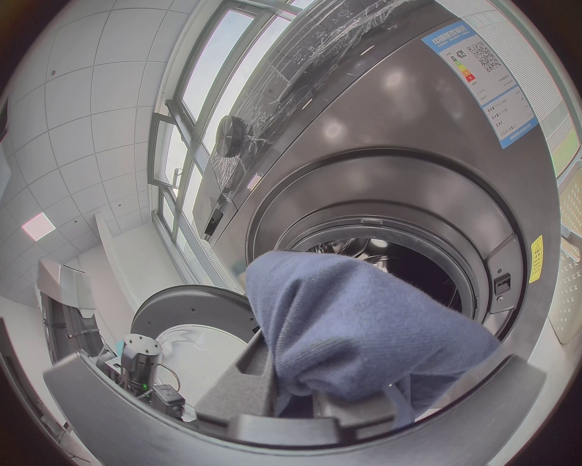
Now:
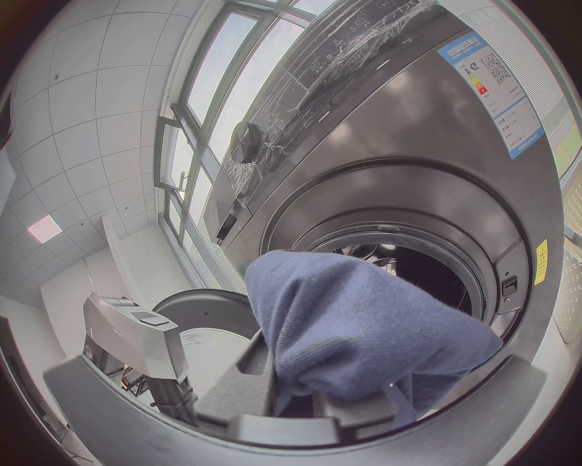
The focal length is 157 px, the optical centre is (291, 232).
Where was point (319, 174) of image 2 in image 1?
[302, 166]
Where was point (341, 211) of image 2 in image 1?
[325, 204]
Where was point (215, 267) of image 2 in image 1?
[208, 265]
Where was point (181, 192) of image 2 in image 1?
[174, 189]
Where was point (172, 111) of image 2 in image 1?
[166, 107]
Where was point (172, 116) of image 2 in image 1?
[167, 113]
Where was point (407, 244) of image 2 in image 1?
[392, 239]
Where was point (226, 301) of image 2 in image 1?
[213, 298]
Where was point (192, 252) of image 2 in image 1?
[186, 250]
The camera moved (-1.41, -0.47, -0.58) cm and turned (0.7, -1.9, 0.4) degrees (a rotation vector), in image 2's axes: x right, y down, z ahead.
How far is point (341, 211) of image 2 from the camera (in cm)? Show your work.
Same point in image 1: (325, 204)
Lens distortion: small
With the camera's turn undone = (325, 204) rotated by (-0.7, 1.9, -0.4) degrees = (330, 206)
Parallax in x = 330 - 341 = -11 px
Pixels from centre = 330 - 291 = 39 px
Depth = (focal length · move right - pixels from centre · move ahead) / parallax = (157 · (-1.41) - 39 · (-0.58)) / (-11) = (-221.37 - (-22.62)) / (-11) = -198.75 / (-11) = 18.1 cm
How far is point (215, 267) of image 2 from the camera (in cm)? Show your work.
Same point in image 1: (208, 265)
Lens distortion: too large to triangulate
Depth by eye ≈ 237.8 cm
